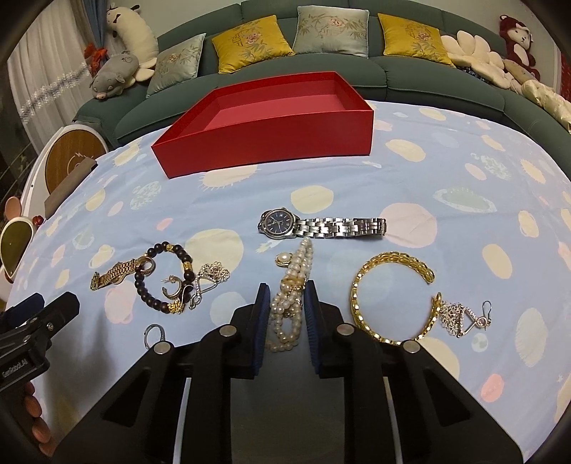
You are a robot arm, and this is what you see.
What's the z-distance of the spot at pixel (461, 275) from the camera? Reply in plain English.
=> I'd say 11.0 cm.
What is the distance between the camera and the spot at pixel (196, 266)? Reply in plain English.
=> Depth: 15.1 cm.
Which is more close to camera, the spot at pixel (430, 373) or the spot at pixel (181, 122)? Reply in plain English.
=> the spot at pixel (430, 373)
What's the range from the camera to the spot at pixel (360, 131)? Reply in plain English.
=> Looks like 18.6 cm.
